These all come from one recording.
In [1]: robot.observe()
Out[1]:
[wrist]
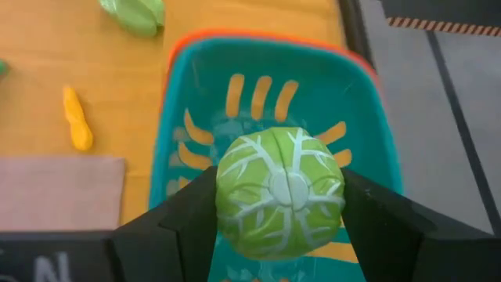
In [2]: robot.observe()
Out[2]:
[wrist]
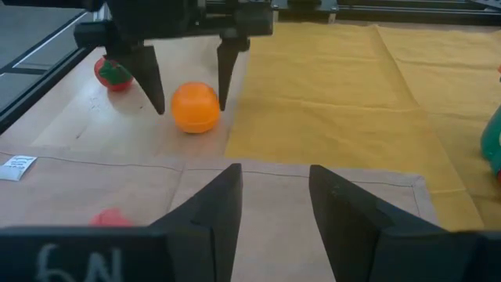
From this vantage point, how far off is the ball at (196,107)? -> Its depth is about 10.3 in.
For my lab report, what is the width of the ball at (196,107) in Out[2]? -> It measures about 1.9 in.
